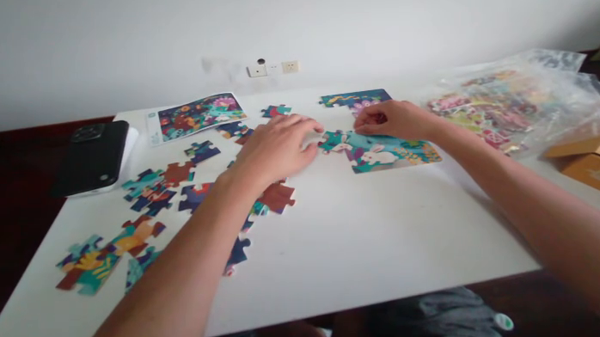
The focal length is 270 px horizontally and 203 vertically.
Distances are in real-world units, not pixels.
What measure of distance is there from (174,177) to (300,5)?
1172 mm

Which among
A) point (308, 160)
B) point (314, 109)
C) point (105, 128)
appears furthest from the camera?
point (314, 109)

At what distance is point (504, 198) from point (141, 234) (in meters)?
0.429

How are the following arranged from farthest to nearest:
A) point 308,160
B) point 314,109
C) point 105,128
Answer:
1. point 314,109
2. point 105,128
3. point 308,160

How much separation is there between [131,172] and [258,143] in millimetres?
236

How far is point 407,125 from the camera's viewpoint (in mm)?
363

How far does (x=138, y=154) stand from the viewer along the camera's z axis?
45.8cm

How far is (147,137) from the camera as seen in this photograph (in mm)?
482

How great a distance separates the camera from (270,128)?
0.354 meters

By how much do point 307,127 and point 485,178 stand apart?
0.226 metres

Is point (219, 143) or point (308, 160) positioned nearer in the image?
point (308, 160)

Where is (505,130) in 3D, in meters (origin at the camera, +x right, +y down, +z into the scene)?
(0.308, -0.074, 0.391)

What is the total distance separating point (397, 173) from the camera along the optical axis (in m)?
0.391

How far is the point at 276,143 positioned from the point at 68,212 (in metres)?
0.318

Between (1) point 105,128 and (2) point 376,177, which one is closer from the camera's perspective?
(2) point 376,177

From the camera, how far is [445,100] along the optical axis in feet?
1.417

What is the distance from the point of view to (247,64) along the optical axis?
1253mm

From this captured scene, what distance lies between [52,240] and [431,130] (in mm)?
515

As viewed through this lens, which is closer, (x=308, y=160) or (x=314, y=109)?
(x=308, y=160)

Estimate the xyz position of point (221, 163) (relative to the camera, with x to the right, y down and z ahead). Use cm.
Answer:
(-12.3, -1.2, 43.0)

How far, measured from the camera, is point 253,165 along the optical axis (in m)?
0.316

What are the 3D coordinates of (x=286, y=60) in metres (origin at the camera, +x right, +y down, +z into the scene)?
(-0.072, -0.722, 1.240)

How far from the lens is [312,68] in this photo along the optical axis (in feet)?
4.192
